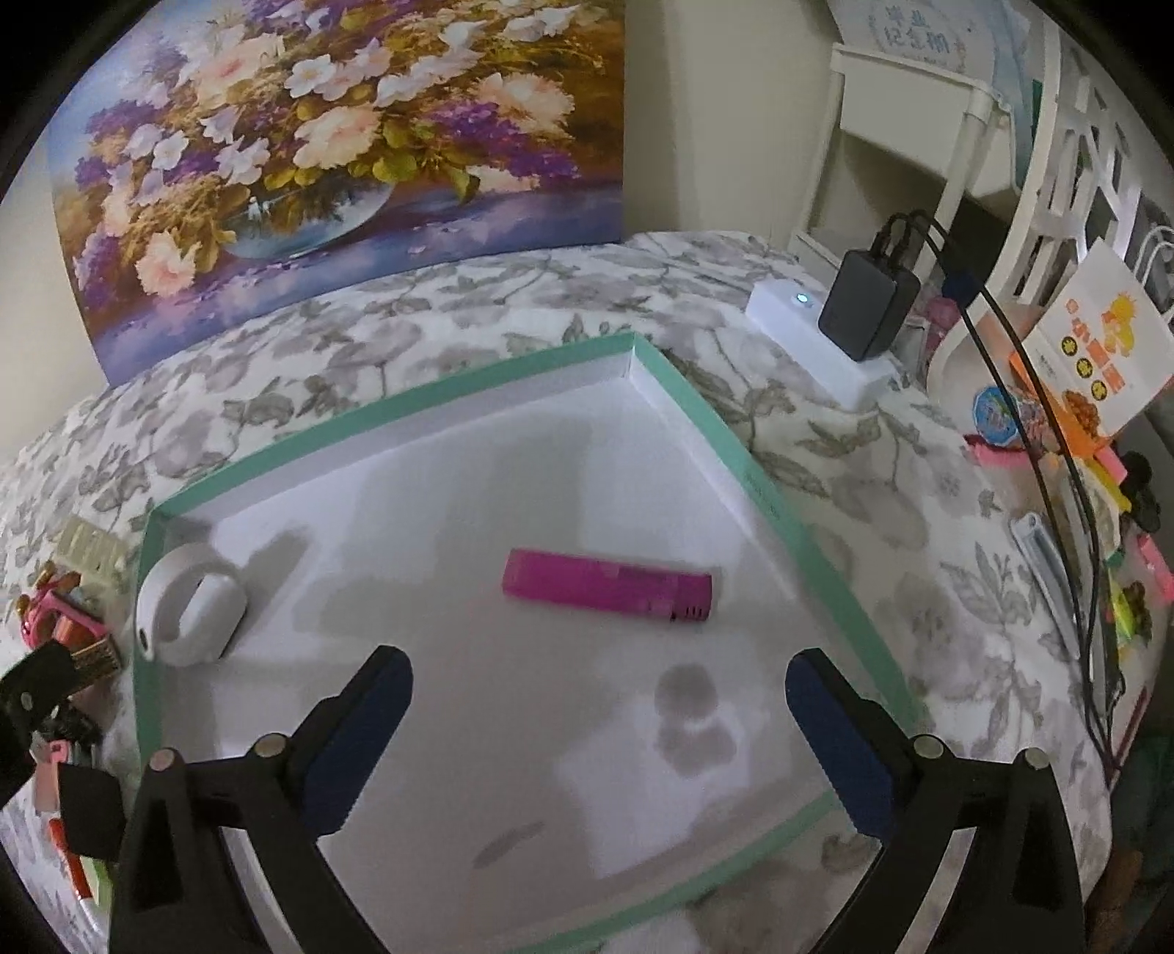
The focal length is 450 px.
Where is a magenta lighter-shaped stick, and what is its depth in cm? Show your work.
Pixel: (607, 585)
Edge pixels: (504, 573), (712, 599)
Size in pixels = sqrt((712 - 504)**2 + (599 - 573)**2) = 210 px
Physical size ~ 8.0 cm
Depth = focal length * physical size / size in pixels = 450 * 8.0 / 210 = 17.1 cm
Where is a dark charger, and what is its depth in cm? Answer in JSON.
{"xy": [865, 308], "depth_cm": 21.2}
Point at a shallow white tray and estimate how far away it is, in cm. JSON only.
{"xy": [740, 455], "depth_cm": 18.8}
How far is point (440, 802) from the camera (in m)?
0.129
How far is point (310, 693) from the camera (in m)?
0.144
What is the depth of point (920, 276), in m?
0.295
